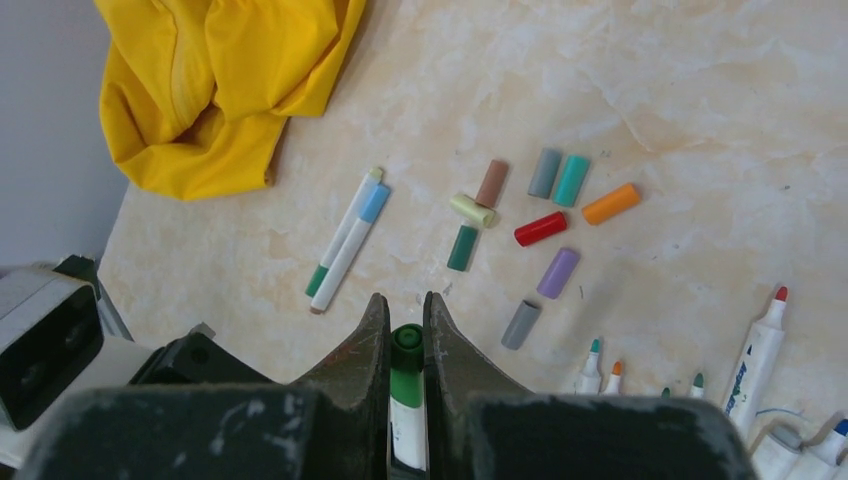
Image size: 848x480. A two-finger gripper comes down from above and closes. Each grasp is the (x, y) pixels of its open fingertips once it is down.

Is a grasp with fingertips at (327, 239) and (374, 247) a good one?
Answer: Yes

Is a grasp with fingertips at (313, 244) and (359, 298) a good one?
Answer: Yes

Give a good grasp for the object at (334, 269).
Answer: [[333, 231], [365, 261]]

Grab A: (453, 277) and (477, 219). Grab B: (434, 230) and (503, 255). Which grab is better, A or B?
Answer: B

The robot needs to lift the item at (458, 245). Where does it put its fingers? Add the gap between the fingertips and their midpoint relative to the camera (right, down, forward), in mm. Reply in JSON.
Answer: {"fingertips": [[435, 239], [496, 261]], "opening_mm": 49, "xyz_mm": [28, 5, 297]}

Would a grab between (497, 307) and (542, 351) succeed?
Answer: Yes

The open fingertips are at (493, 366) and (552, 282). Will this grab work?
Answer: No

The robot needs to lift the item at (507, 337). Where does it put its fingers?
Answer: [[500, 310], [545, 342]]

